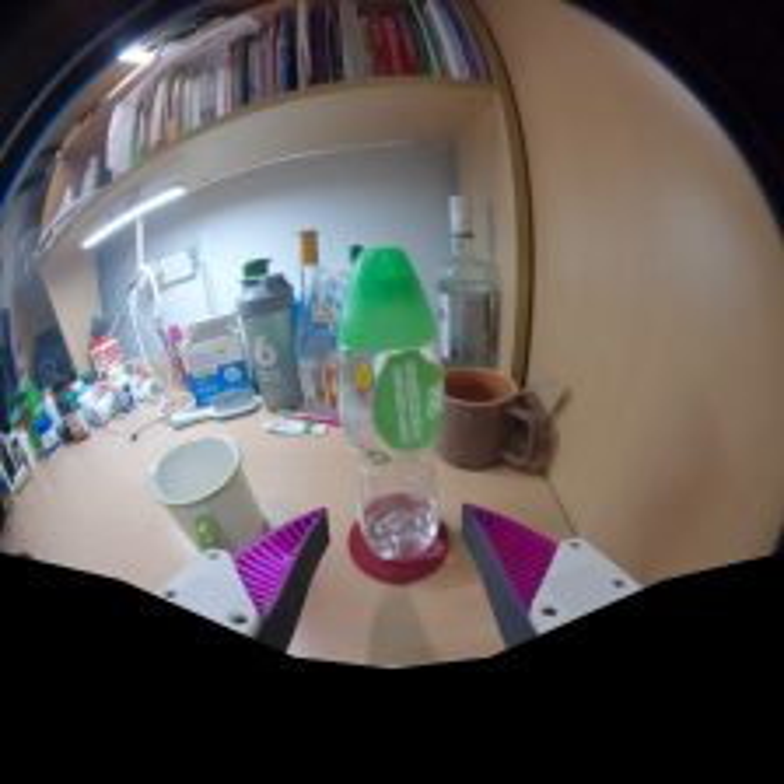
Q1. Should the bright light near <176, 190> be slid right or left to be centred horizontally, assuming the camera doesn't move?
A1. right

Q2. Is the green cap near <386, 309> too wide for the jaws at an opening of 0.8 inches?
A2. yes

Q3. In the frame, is the bright light to the right or to the left of the green cap near <386, 309>?
A3. left

Q4. Compared to the green cap near <386, 309>, which way vertically is the bright light in the image, down or up?
A4. up

Q5. What is the depth of the green cap near <386, 309> relative to the bright light, as seen from the camera: farther or closer?
A5. closer

